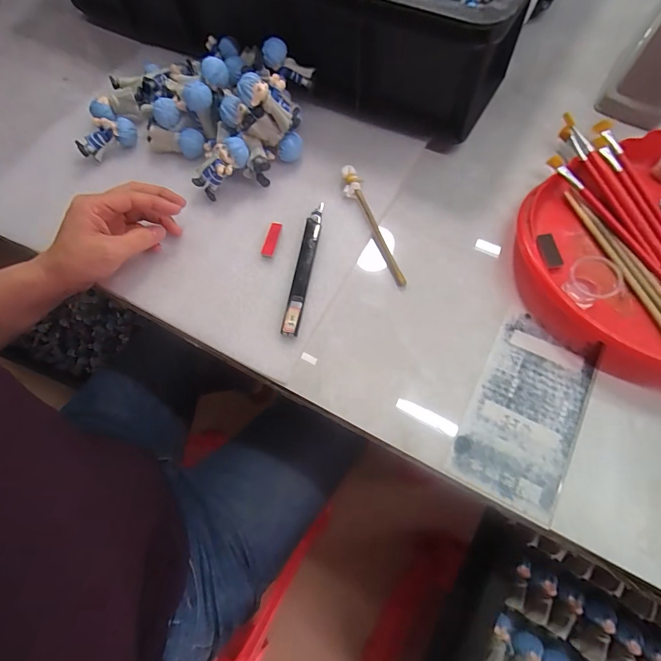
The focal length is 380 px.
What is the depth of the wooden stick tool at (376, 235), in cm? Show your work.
Opposite edges: (343, 166), (399, 288)
Real span parallel to the image plane ≈ 12.9 cm
Span in the image = √((399 − 343)² + (288 − 166)²) = 134 px
Distance from the camera = focal length × real span / span in the image = 380 × 12.9 / 134 = 36.6 cm
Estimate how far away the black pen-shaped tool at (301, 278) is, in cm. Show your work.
Opposite edges: (319, 204), (288, 336)
Real span parallel to the image plane ≈ 12.6 cm
Span in the image = √((319 − 288)² + (336 − 204)²) = 136 px
Distance from the camera = focal length × real span / span in the image = 380 × 12.6 / 136 = 35.2 cm
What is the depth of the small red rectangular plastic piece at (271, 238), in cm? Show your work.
Opposite edges: (277, 222), (265, 257)
Real span parallel to the image plane ≈ 3.6 cm
Span in the image = √((277 − 265)² + (257 − 222)²) = 37 px
Distance from the camera = focal length × real span / span in the image = 380 × 3.6 / 37 = 37.0 cm
